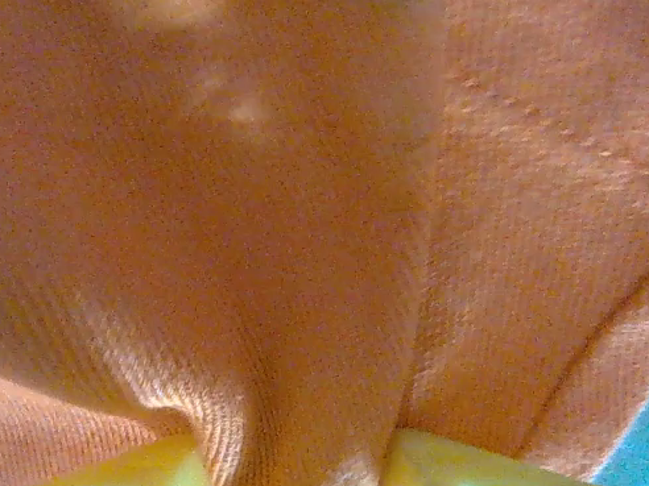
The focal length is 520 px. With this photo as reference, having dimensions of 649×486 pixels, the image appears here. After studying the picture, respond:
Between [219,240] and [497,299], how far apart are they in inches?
1.80

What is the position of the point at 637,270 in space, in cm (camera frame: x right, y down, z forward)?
(4.7, 0.4, 8.0)

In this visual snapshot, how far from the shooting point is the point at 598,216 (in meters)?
0.079

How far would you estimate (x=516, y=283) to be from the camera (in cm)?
8.2

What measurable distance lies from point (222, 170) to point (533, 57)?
1.92 inches

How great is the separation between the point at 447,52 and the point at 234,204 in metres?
0.039

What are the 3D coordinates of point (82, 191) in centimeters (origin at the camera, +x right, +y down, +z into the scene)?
(-4.1, -0.9, 8.4)

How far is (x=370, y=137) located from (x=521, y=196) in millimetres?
24

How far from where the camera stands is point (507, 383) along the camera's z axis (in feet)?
0.281

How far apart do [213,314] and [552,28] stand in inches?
2.61

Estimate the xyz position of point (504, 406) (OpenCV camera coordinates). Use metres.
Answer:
(0.030, 0.027, 0.087)

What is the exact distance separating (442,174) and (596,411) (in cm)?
4.7

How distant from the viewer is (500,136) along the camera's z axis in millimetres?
76

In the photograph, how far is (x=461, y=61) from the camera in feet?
0.242

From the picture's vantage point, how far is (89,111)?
82mm

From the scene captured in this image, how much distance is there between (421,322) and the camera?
0.274 feet

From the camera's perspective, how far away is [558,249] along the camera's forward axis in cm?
8.0

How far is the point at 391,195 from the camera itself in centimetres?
7.9
